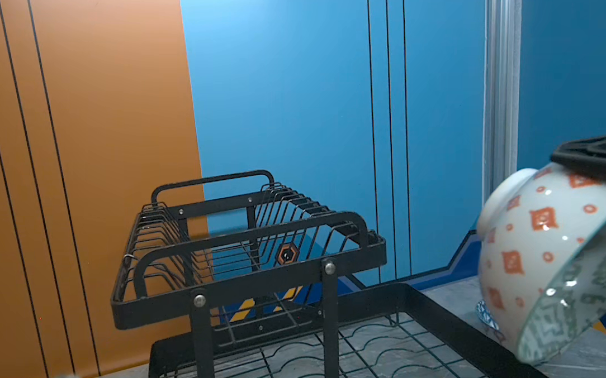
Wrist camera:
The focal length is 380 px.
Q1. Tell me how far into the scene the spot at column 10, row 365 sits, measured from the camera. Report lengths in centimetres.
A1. roughly 53.8 centimetres

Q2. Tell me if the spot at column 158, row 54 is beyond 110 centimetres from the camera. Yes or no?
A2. no

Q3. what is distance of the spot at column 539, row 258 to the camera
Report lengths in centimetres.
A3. roughly 17.2 centimetres

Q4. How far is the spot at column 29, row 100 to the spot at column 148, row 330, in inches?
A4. roughly 14.9 inches

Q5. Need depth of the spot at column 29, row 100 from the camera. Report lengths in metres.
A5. roughly 0.497 metres

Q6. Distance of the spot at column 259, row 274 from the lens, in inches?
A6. roughly 10.4 inches

